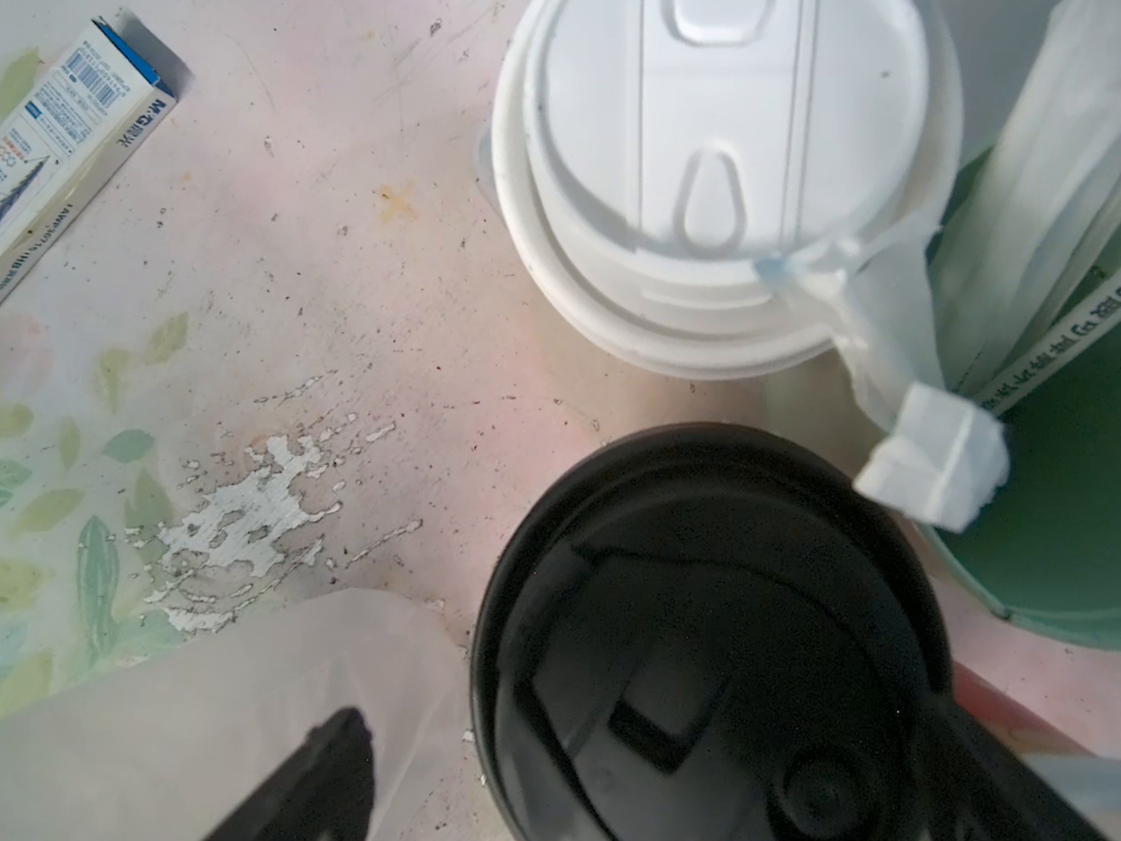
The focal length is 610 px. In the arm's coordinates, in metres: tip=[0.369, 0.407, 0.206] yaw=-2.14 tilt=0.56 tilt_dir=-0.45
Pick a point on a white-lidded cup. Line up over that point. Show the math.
White-lidded cup: at (729, 108)
Going straight down, the gripper lands at: (631, 722)
Gap right in the picture ≈ 0.016 m
Gap up in the picture ≈ 0.095 m
Picture right, in the arm's axes = (cos(yaw), sin(yaw)) = (cos(-2.14), sin(-2.14)) = (-0.539, -0.842)
Picture up, in the arm's axes = (-sin(yaw), cos(yaw)) = (0.842, -0.539)
Move = gap right × picture right + gap up × picture up = 0.016 × (-0.539, -0.842) + 0.095 × (0.842, -0.539) = (0.071, -0.065) m
New position = tip + move = (0.369, 0.407) + (0.071, -0.065) = (0.440, 0.342) m
Length of the move = √(0.071² + (-0.065)²) = 0.096 m
Lined up before the move (within 0.02 m)? 0.096 ≥ 0.02, so no
